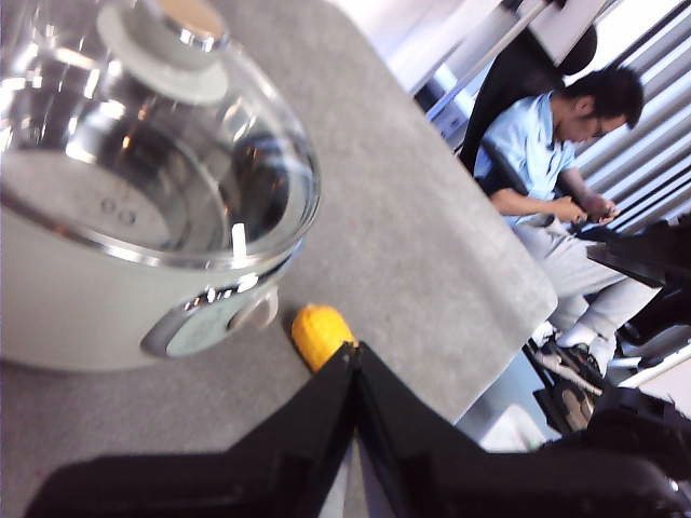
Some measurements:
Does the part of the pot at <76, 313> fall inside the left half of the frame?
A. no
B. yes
B
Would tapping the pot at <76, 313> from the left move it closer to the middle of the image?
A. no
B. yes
B
